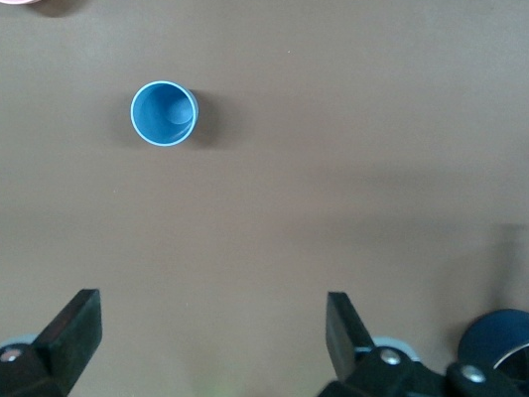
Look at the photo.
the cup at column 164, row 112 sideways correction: left 10 centimeters
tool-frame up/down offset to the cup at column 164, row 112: up 8 centimeters
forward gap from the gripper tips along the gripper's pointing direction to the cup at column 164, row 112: 42 centimeters
